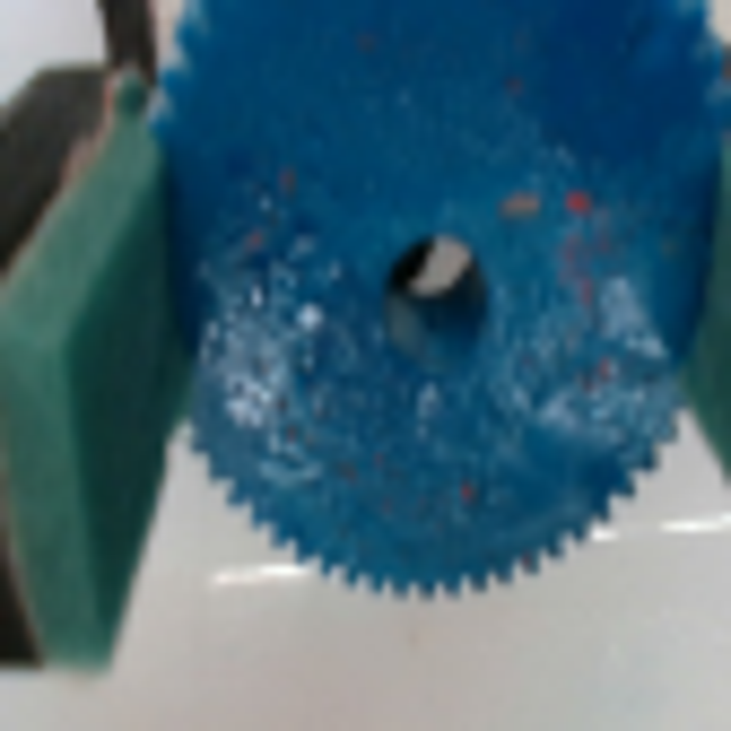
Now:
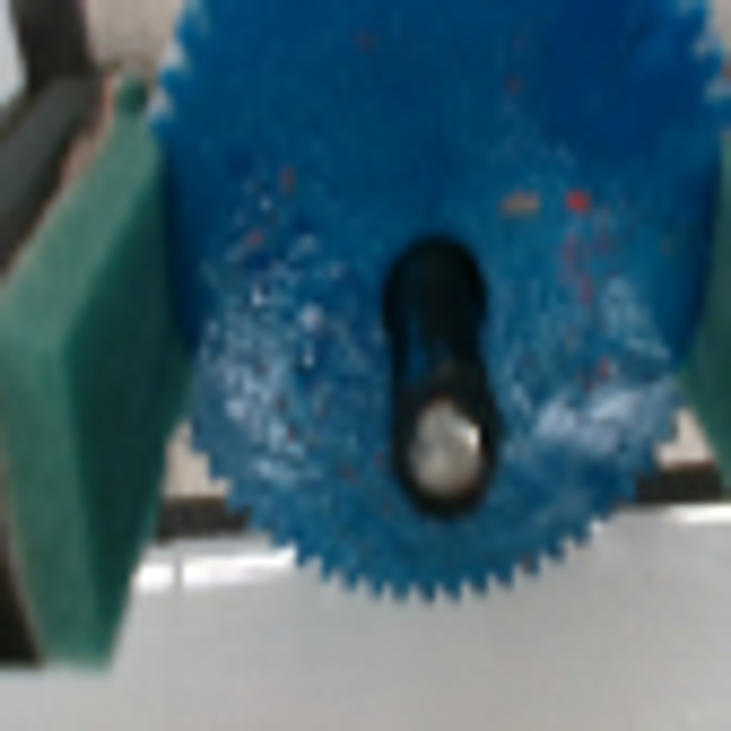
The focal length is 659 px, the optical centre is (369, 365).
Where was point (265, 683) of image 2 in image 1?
[305, 701]
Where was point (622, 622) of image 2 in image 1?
[662, 631]
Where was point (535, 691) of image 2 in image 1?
[576, 702]
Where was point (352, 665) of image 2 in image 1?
[394, 681]
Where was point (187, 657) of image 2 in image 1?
[225, 676]
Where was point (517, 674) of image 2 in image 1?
[559, 685]
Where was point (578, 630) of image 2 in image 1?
[620, 640]
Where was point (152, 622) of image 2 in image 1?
[190, 642]
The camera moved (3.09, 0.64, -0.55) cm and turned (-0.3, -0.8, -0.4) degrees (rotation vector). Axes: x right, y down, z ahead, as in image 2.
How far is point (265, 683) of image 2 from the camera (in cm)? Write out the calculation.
Match in image 1: (305, 701)
Lens distortion: too large to triangulate
Depth: about 40.2 cm
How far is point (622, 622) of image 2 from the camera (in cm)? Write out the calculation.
Match in image 1: (662, 631)
Lens distortion: too large to triangulate
Depth: about 38.4 cm
